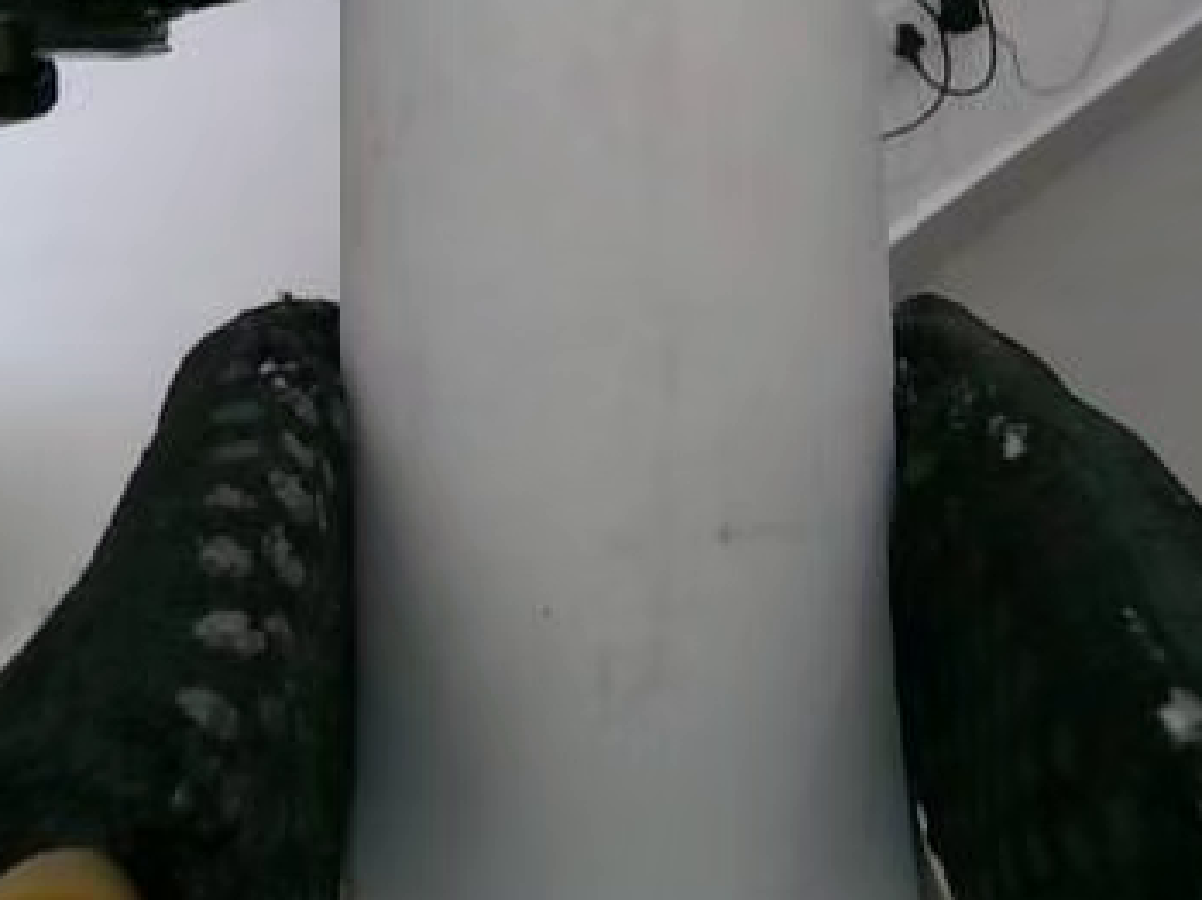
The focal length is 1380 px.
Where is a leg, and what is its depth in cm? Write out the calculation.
Location: (619, 207)
Endpoints: (341, 274), (887, 274)
Span in pixels = 887 - 341 = 546 px
True span ≈ 3.3 cm
Distance = focal length * true span / span in pixels = 1380 * 3.3 / 546 = 8.3 cm
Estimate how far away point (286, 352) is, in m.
0.086
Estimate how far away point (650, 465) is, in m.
0.076
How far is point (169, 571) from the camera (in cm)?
6.7
